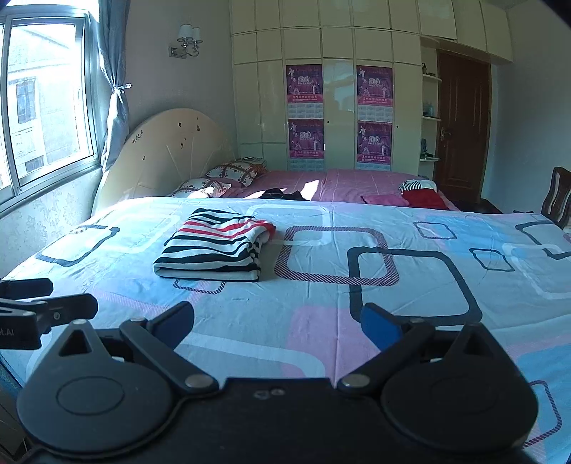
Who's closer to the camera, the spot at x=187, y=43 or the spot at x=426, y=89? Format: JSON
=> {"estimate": "spot at x=187, y=43"}
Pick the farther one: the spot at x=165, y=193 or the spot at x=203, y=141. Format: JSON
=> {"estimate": "spot at x=203, y=141"}
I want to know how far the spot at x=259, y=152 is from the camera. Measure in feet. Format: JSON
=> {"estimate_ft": 9.6}
